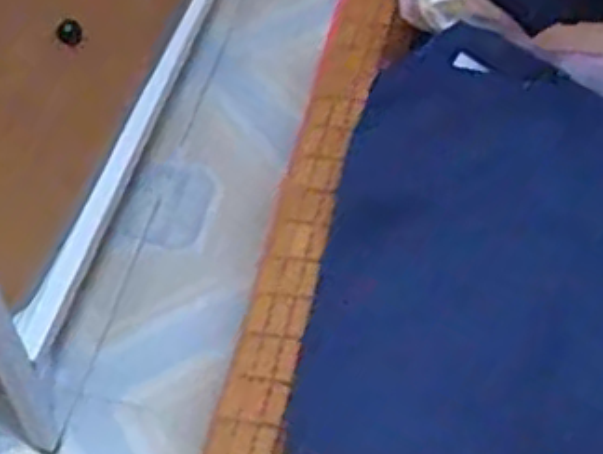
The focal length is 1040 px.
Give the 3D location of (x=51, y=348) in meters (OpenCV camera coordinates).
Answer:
(-0.304, 0.148, 1.253)

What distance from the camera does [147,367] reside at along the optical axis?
49.41 inches

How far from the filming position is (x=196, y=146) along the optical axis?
1.456m

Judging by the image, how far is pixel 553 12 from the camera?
0.739 meters

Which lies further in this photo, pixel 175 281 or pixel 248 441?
pixel 175 281

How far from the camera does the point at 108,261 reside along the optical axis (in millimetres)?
1338

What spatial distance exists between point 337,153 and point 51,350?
61.5 centimetres

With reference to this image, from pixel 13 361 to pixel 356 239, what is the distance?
0.465 m

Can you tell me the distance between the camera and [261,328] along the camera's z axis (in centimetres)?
69.2

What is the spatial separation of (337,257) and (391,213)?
0.047 metres

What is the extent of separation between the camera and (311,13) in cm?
182.6

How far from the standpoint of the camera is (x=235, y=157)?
4.704ft

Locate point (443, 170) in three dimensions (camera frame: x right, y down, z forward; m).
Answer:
(0.095, -0.038, 0.698)

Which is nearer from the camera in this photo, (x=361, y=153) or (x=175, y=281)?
(x=361, y=153)

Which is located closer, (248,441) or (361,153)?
(248,441)

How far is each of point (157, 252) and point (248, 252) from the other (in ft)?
0.427

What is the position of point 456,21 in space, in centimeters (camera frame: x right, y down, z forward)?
(11.3, -15.0, 76.0)

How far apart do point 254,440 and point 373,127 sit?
0.777ft

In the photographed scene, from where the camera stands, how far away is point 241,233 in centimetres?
133.8

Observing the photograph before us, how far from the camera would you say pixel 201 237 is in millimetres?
1353

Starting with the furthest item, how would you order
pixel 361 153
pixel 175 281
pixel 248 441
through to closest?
pixel 175 281, pixel 361 153, pixel 248 441

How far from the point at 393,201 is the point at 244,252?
2.070ft

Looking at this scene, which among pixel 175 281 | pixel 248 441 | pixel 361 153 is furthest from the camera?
pixel 175 281
